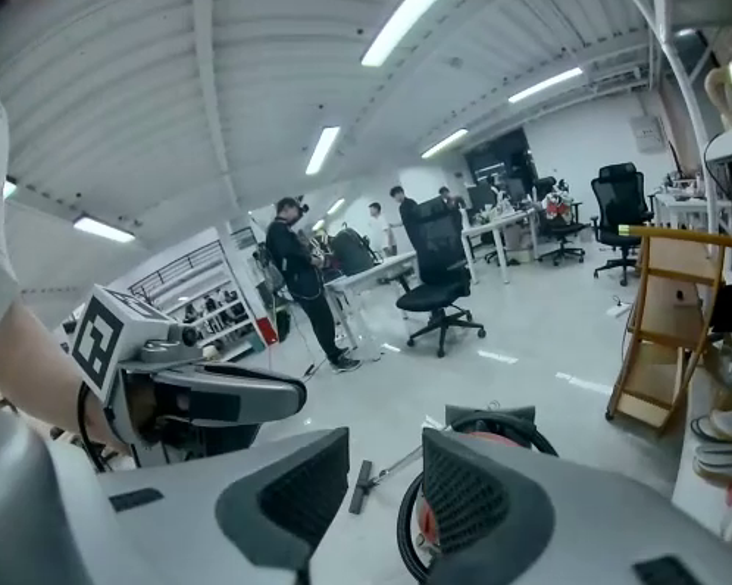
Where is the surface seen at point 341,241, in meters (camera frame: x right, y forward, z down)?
(-0.209, 1.913, -0.435)

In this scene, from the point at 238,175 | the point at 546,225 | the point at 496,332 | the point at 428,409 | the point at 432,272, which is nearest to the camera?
the point at 428,409

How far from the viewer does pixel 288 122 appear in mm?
2619

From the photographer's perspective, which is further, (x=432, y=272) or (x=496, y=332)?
(x=432, y=272)

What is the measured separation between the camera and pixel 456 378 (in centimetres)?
129.3

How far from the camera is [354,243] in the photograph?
6.227ft

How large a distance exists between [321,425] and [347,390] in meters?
0.36

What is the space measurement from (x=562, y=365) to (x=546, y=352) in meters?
0.17

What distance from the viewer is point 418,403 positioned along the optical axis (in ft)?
4.01

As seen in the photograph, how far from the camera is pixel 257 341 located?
3.73 meters

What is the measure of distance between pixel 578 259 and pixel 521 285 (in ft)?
3.70

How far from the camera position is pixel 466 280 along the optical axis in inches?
65.67

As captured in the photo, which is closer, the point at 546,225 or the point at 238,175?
the point at 546,225

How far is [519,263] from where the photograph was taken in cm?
300.1

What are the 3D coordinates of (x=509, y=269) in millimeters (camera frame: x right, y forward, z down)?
(2100, 2925, -383)

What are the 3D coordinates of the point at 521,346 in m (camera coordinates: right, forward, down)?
(1.075, 1.304, 0.353)

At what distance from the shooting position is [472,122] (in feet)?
12.19

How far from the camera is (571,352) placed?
1.03 m

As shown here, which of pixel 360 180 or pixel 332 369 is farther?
pixel 360 180

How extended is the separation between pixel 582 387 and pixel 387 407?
3.750 feet

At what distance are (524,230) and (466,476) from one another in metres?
3.98

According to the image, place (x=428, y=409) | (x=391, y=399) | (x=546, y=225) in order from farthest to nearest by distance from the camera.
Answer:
(x=546, y=225) > (x=391, y=399) > (x=428, y=409)

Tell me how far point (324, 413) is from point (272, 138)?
3.49 metres
